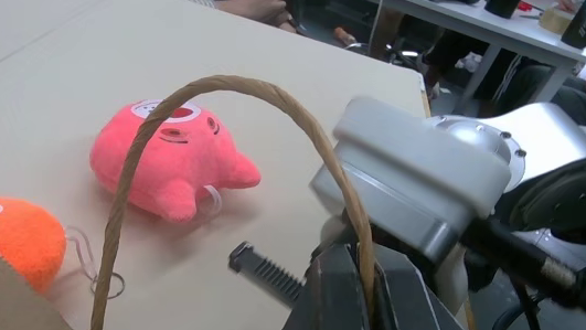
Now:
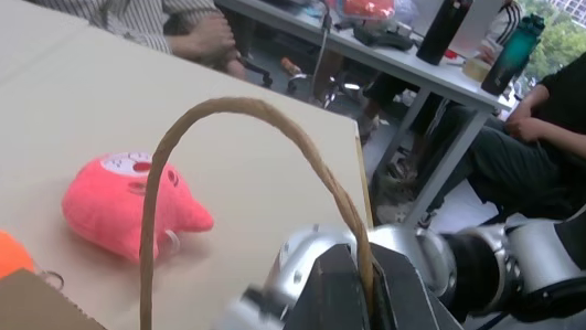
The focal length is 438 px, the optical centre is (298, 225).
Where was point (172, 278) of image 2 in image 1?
[214, 241]
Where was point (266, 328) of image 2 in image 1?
hidden
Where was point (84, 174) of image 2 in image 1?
[113, 123]
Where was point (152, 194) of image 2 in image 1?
moved
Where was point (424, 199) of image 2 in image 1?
hidden
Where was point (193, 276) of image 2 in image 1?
[237, 239]
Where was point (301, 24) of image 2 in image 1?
out of view
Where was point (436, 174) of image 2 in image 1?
hidden
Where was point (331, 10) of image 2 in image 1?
out of view
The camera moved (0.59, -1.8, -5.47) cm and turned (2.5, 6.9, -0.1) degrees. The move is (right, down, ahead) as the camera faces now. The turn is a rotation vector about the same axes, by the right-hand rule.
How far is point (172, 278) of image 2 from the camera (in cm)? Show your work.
Match in image 1: (214, 241)
Lens distortion: small
Corrected for the turn = (214, 241) rotated by (-2.5, -6.9, 0.1) degrees = (157, 261)
Parallax in y = 261 - 278 = -17 px
Pixels from centre = 261 - 225 = 36 px
Depth = (focal length * move down - pixels from centre * move ahead) / parallax = (438 * (-1.8) - 36 * (-5.47)) / (-17) = (-788.4 - (-196.92)) / (-17) = -591.48 / (-17) = 34.8 cm
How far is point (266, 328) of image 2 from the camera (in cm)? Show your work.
Match in image 1: hidden, so can't triangulate
Depth by eye ~ 16.3 cm
